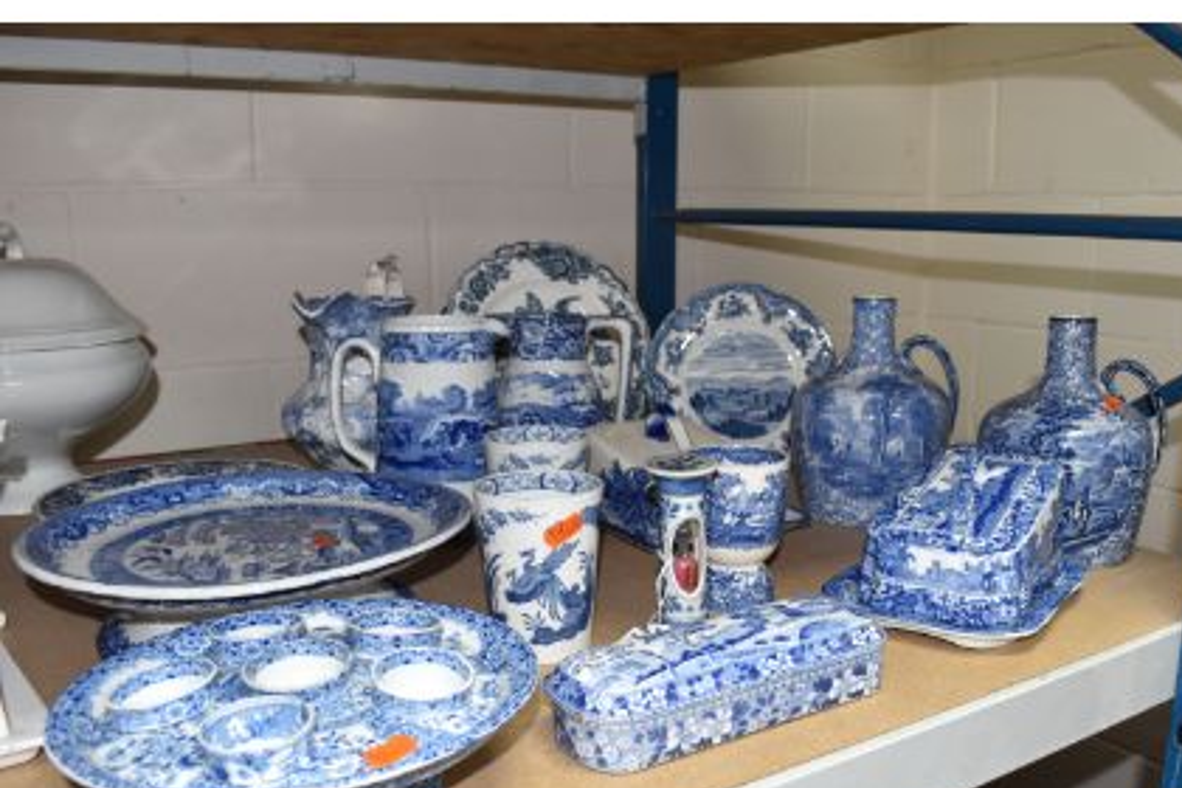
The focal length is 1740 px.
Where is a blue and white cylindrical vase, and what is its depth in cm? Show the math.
Position in the image: (541, 555)
Edge pixels: (533, 471), (555, 662)
Apparent span = √((555 - 533)² + (662 - 471)²) = 192 px
Actual span ≈ 12.0 cm
Depth = focal length × actual span / apparent span = 1740 × 12.0 / 192 = 108.8 cm
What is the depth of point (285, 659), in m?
0.954
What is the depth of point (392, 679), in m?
0.946
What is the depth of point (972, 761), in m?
1.075
